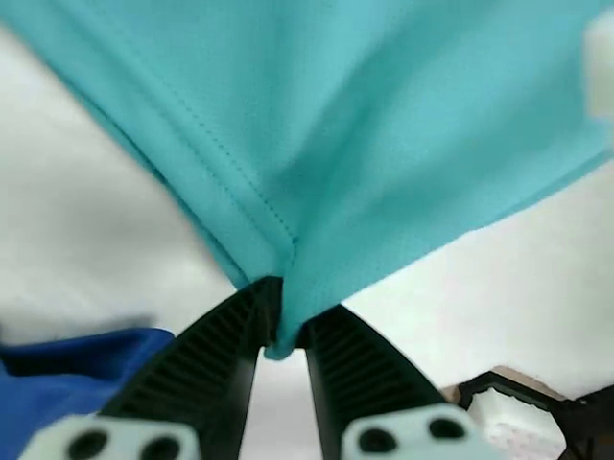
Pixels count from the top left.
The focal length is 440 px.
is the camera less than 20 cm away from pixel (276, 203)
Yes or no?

Yes.

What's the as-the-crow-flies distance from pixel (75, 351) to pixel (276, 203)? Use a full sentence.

The direct distance between pixel (75, 351) and pixel (276, 203) works out to 9.5 cm.

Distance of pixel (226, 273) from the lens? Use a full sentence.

The distance from the camera to pixel (226, 273) is 14.5 cm.

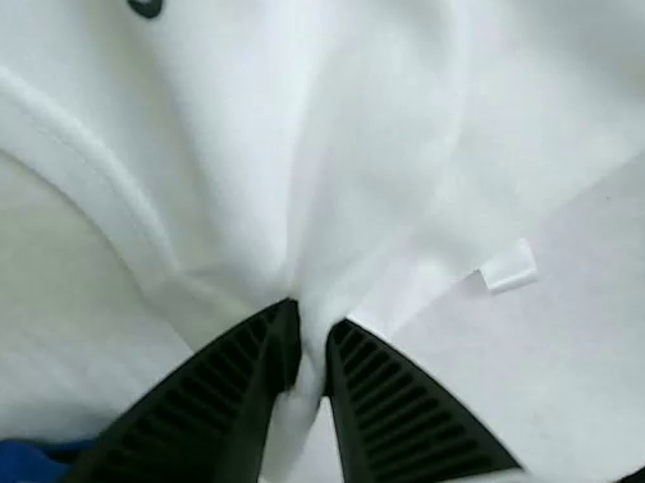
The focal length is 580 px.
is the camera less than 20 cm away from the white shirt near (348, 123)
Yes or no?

Yes.

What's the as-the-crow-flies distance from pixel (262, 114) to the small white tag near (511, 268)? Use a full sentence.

The direct distance between pixel (262, 114) and the small white tag near (511, 268) works out to 7.5 cm.

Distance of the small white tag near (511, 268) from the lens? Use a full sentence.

The distance from the camera to the small white tag near (511, 268) is 15.2 cm.

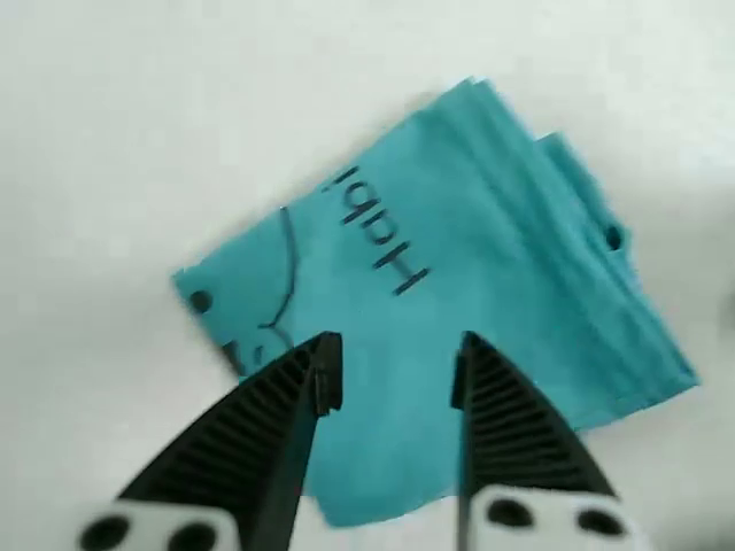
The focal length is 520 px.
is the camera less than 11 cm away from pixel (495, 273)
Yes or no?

No.

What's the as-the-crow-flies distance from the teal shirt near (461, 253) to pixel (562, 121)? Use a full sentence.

The direct distance between the teal shirt near (461, 253) and pixel (562, 121) works out to 6.4 cm.

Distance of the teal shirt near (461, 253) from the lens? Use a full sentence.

The distance from the camera to the teal shirt near (461, 253) is 21.6 cm.

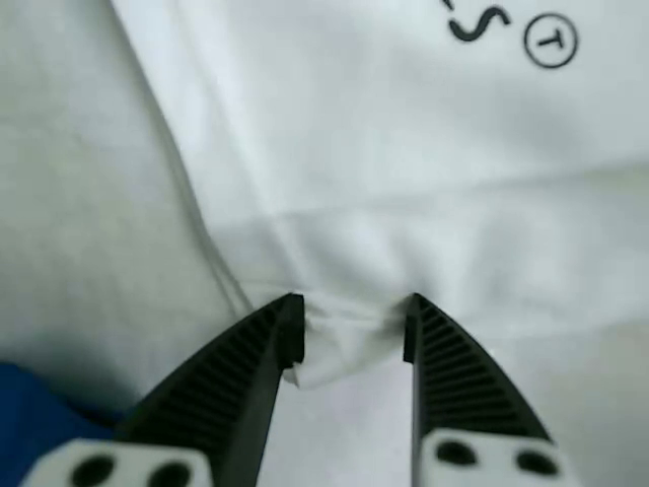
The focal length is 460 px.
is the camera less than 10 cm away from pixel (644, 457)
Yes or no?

No.

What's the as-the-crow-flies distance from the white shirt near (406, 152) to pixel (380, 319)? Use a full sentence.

The direct distance between the white shirt near (406, 152) and pixel (380, 319) works out to 5.0 cm.

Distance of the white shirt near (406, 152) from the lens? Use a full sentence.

The distance from the camera to the white shirt near (406, 152) is 12.8 cm.

